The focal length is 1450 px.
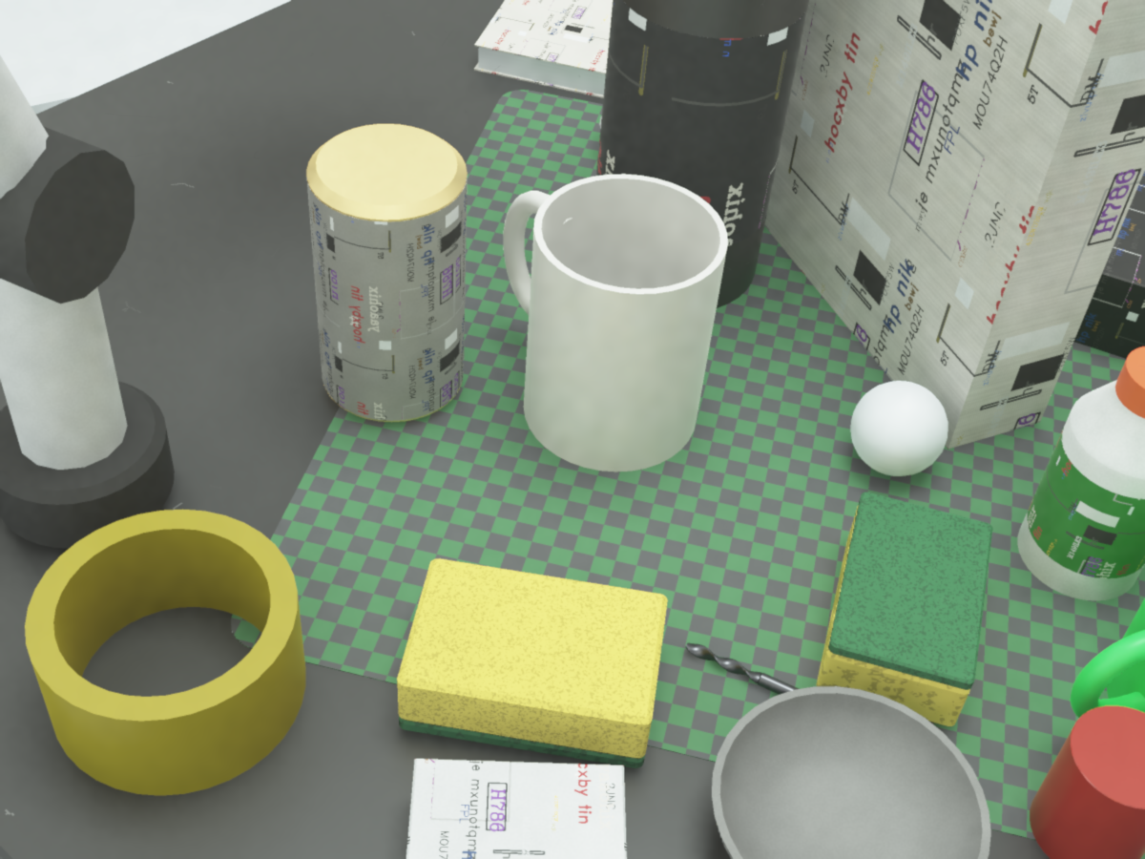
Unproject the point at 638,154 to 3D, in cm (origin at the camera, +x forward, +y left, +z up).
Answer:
(67.6, -3.1, 12.8)

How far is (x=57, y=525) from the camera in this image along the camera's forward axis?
23.06 inches

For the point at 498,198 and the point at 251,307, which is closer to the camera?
the point at 251,307

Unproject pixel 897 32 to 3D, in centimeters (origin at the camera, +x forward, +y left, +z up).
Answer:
(63.4, -14.2, 17.3)

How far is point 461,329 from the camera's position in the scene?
65.2cm

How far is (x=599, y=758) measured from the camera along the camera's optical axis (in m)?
0.542

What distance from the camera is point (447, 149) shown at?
608 mm

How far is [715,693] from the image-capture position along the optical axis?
1.872 feet

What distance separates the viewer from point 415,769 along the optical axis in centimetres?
50.7

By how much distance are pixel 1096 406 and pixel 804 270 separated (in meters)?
0.216

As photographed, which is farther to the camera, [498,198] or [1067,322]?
[498,198]

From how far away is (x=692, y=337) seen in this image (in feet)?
1.999

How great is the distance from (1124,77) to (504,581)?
0.994ft

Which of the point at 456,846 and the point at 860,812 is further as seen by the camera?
the point at 860,812

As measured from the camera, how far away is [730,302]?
740 millimetres

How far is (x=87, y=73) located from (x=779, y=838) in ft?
4.535

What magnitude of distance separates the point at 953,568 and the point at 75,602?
0.341 meters
